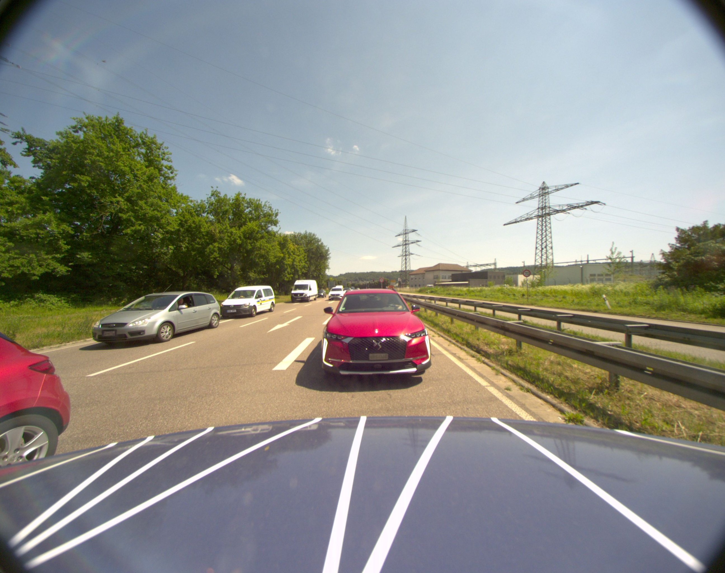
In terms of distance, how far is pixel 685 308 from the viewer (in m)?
13.4

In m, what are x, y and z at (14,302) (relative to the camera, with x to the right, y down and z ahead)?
(-20.12, 0.74, 14.66)

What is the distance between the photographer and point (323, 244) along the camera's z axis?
2184 inches

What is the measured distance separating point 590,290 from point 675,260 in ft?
19.9

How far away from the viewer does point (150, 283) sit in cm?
2567

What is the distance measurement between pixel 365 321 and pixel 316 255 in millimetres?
55488

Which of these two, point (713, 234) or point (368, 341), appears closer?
point (368, 341)

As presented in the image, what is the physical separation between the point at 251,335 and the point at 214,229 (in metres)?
14.2

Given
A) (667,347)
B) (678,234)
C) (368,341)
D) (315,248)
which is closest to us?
(368,341)

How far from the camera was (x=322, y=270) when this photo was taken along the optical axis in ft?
220

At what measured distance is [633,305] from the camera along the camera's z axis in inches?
653

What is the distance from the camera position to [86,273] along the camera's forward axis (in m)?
21.6

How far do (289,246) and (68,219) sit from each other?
2079 cm

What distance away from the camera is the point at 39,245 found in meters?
16.3

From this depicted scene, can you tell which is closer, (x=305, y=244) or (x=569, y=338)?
(x=569, y=338)

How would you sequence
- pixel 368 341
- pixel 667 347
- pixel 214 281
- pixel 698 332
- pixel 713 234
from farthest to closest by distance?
1. pixel 214 281
2. pixel 713 234
3. pixel 698 332
4. pixel 667 347
5. pixel 368 341

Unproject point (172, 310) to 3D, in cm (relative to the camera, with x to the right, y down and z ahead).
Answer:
(-631, 71, 839)

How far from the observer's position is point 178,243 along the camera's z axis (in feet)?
75.3

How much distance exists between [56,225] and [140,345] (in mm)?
15617

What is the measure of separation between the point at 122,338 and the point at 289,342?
444 centimetres

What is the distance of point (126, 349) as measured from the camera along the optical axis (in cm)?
777

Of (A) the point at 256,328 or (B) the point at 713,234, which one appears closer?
(A) the point at 256,328

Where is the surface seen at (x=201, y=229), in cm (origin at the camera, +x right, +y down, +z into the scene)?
(-1269, -469, 1985)
